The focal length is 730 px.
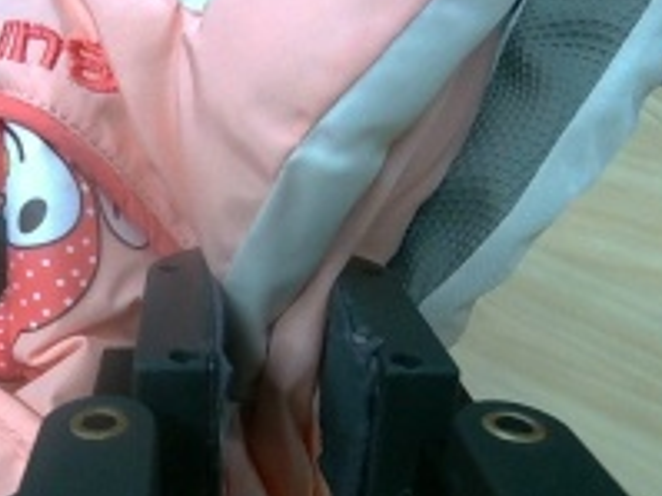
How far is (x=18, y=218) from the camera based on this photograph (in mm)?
102

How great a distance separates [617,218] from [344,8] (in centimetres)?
32.3

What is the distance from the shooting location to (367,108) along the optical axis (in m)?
0.09

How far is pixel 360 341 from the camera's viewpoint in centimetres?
8.2

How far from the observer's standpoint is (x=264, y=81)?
8.9 cm

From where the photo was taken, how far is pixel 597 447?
0.30 m

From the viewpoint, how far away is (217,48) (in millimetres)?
94

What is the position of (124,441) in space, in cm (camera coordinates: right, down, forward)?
(-1.8, 1.7, 6.1)

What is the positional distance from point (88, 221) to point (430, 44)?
0.05 m

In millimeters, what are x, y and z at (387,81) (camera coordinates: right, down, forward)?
(6, -18, 84)

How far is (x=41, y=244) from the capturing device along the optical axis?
10.0 cm

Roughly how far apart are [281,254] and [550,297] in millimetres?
279

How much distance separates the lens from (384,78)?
8.4 centimetres

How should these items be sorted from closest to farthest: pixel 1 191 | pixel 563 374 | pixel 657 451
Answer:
pixel 1 191 < pixel 657 451 < pixel 563 374

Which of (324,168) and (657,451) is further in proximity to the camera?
(657,451)

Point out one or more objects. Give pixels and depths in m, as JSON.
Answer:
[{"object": "glove", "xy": [287, 64], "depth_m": 0.087}]

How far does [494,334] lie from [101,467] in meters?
0.29

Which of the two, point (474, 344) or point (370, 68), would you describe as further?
point (474, 344)
